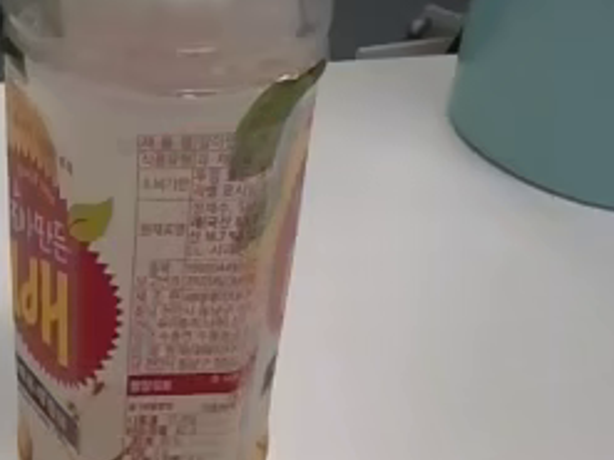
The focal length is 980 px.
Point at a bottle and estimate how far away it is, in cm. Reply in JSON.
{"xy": [165, 123], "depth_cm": 18.2}
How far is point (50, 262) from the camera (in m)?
0.209
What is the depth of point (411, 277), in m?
0.372
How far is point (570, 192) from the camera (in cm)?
43.1
